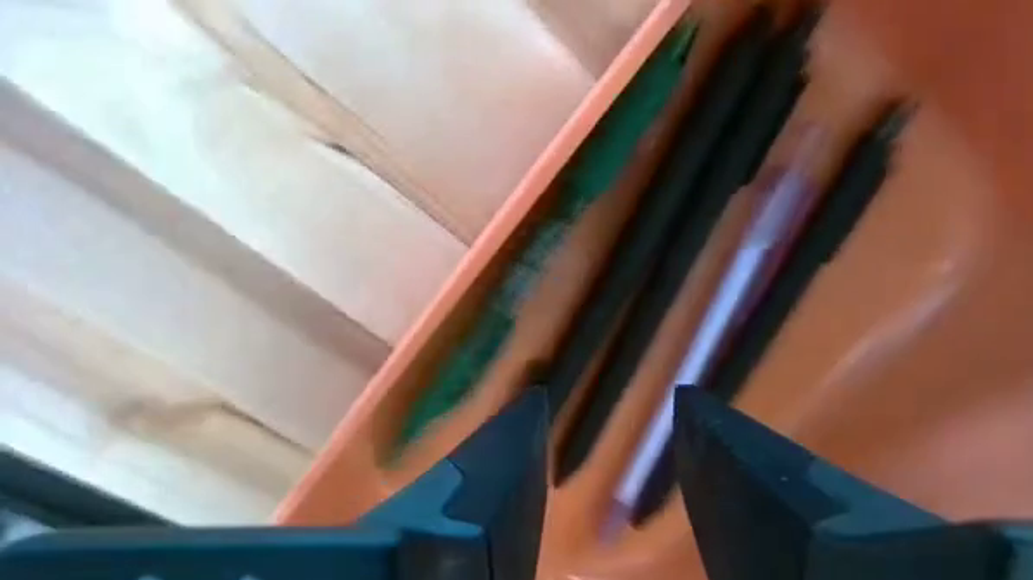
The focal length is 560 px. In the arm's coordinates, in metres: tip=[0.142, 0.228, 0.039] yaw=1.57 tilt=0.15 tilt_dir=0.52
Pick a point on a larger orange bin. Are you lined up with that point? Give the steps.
Larger orange bin: at (931, 374)
Where the gripper would land: (588, 288)
Error right in the picture ≈ 0.103 m
Error up in the picture ≈ -0.027 m
Picture right, in the arm's axes = (cos(yaw), sin(yaw)) = (cos(1.57), sin(1.57)) = (0.001, 1.000)
Picture up, in the arm's axes = (-sin(yaw), cos(yaw)) = (-1.000, 0.001)
Move = error right × picture right + error up × picture up = 0.103 × (0.001, 1.000) + (-0.027) × (-1.000, 0.001) = (0.027, 0.103) m
Target = tip + move = (0.142, 0.228) + (0.027, 0.103) = (0.169, 0.331) m
Distance to move = √(0.027² + 0.103²) = 0.106 m
Lined up (within 0.02 m)? 0.106 ≥ 0.02, so no
